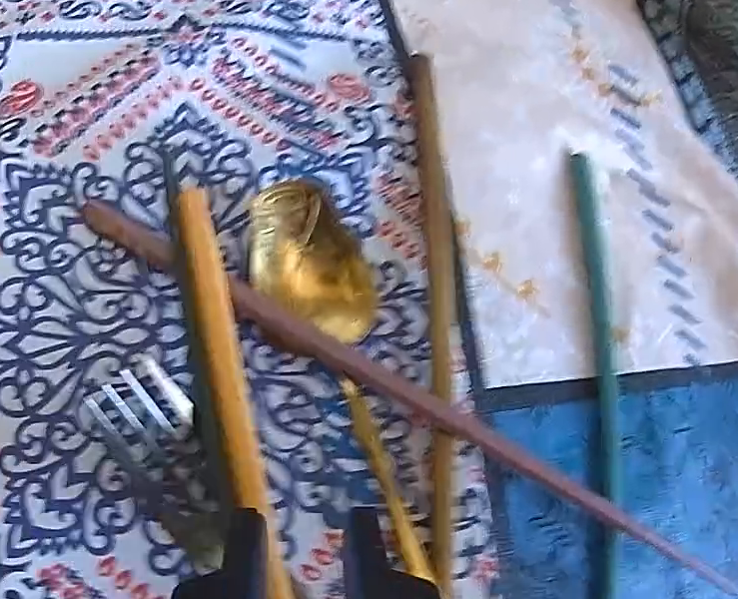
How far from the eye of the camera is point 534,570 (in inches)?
6.41

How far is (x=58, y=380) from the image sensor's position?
13.9 cm

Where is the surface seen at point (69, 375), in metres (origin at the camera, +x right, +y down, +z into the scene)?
(-0.075, 0.018, 0.141)

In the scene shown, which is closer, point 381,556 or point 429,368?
point 381,556

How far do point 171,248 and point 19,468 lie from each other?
0.232 ft

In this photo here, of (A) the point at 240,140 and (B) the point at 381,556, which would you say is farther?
(A) the point at 240,140

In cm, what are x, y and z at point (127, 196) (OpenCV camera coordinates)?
(-6.8, -3.1, 16.4)

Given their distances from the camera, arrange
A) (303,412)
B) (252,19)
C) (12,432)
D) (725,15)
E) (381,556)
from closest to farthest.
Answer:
(381,556) < (12,432) < (303,412) < (252,19) < (725,15)

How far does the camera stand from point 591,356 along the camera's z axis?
0.642 ft

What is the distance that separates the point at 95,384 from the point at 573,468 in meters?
0.142

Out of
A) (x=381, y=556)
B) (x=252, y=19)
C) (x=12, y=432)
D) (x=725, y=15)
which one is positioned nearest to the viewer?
(x=381, y=556)

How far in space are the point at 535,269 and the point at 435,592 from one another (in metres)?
0.133

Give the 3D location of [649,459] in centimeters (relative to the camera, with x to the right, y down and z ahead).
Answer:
(9.7, 5.2, 19.0)

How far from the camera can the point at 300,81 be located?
197 mm

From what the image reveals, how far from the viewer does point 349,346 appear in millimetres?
163

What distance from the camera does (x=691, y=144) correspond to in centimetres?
25.1

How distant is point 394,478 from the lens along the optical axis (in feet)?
0.523

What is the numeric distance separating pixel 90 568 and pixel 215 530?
1.29 inches

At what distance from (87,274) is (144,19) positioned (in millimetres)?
100

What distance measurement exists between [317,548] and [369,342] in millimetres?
58

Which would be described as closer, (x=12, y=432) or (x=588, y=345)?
(x=12, y=432)

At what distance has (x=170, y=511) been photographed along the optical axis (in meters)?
0.137

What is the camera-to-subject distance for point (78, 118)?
165 millimetres
